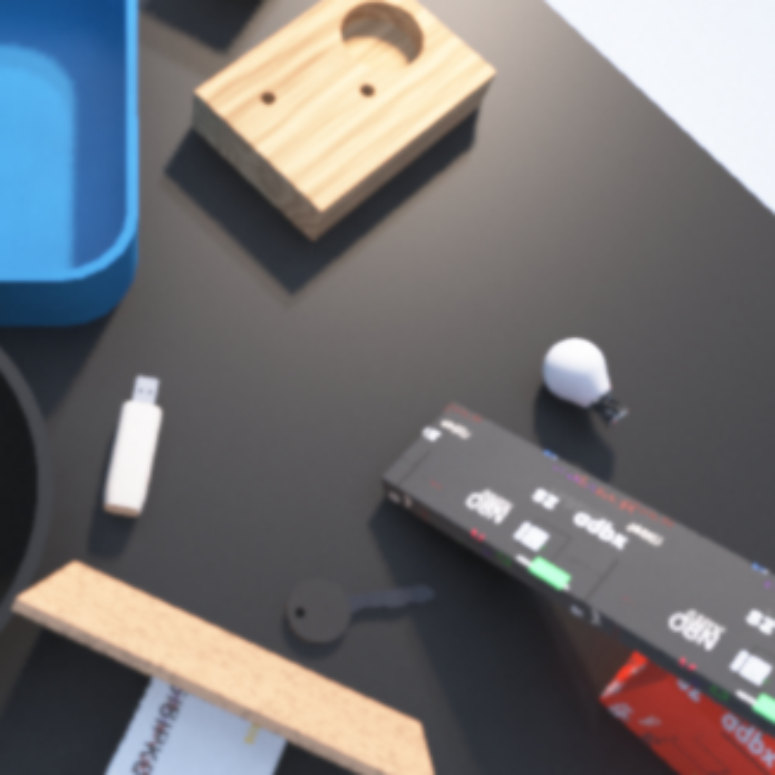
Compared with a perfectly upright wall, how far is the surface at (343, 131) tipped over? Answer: 90°.
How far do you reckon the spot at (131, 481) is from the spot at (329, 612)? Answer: 8.8 centimetres.
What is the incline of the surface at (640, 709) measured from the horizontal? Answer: 90°.
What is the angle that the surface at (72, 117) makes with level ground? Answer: 0°.
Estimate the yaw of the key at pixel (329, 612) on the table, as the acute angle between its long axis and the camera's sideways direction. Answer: 21°.
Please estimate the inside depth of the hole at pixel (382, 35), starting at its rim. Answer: 1.2 centimetres.
